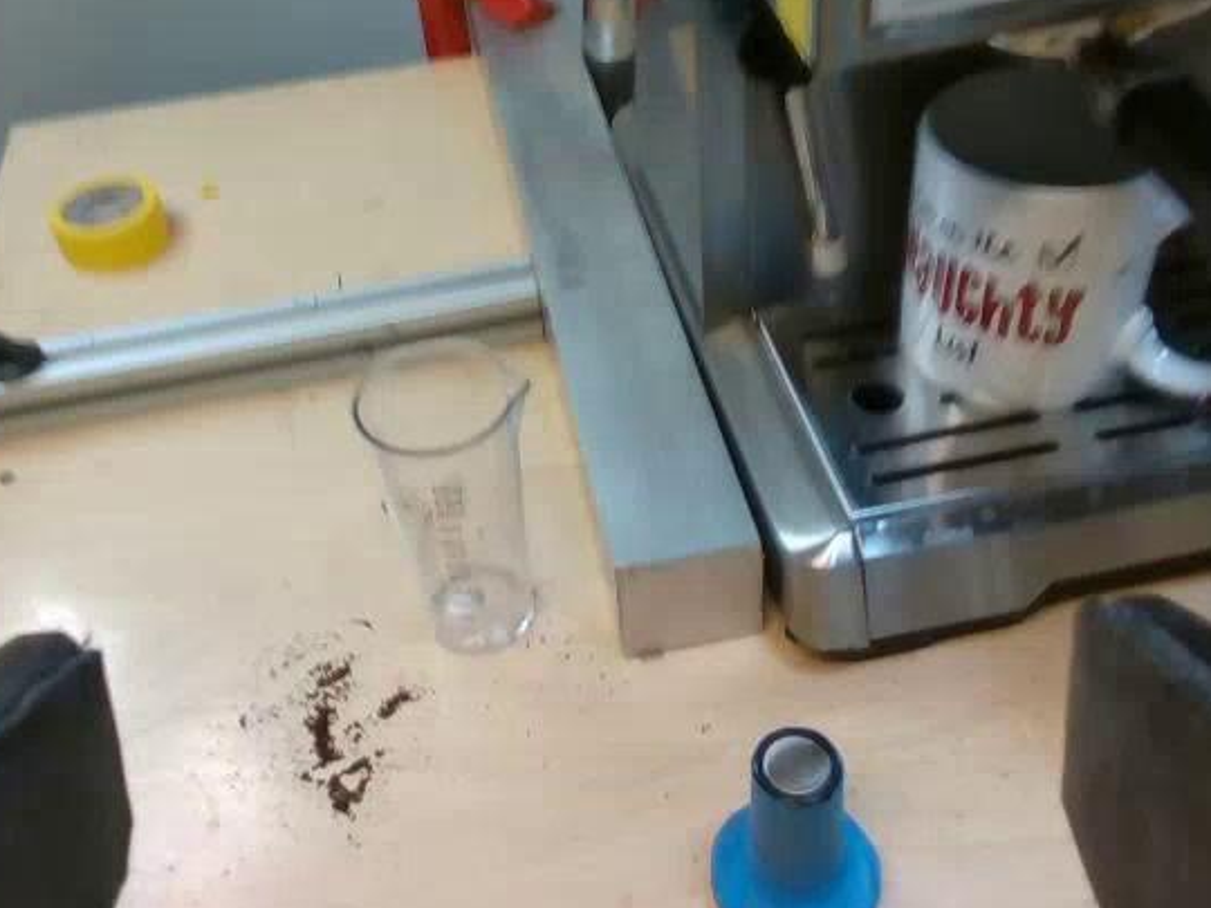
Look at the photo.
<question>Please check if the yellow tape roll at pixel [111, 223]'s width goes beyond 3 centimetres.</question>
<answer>yes</answer>
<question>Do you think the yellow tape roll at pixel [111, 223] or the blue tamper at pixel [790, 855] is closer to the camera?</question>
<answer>the blue tamper</answer>
